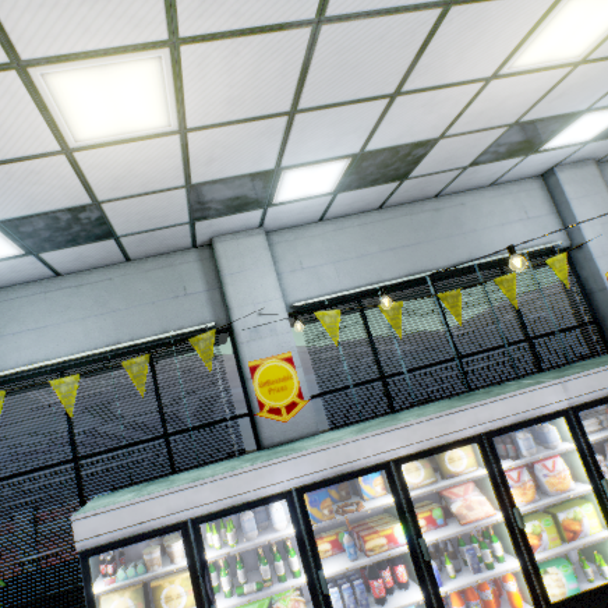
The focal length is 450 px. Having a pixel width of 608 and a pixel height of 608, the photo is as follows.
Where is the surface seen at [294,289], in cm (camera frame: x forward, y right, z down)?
(603, -16, -21)

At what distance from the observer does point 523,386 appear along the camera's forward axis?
5.24 metres

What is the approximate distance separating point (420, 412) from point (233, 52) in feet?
13.5

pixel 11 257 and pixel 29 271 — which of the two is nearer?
pixel 11 257

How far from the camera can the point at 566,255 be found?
711cm

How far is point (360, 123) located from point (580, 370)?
376 centimetres

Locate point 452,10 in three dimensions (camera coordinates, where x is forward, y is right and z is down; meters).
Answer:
(3.02, 0.95, -1.93)

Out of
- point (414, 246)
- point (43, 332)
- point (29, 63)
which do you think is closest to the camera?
point (29, 63)

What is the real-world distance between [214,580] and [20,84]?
15.0ft

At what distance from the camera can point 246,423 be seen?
241 feet

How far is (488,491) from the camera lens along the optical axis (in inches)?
198

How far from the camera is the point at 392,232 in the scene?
6513mm

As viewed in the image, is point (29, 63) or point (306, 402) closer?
point (29, 63)

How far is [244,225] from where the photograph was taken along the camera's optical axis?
5.60m

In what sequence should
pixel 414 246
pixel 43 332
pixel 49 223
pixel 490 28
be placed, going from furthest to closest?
1. pixel 414 246
2. pixel 43 332
3. pixel 49 223
4. pixel 490 28

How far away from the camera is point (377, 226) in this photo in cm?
648

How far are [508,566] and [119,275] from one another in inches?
210

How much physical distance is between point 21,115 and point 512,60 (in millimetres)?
3773

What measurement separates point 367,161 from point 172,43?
2762mm

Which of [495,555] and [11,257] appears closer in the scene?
[11,257]

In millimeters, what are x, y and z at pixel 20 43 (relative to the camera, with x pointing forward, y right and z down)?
(2145, -1501, -1377)

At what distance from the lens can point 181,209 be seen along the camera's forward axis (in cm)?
463

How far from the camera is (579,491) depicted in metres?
5.03
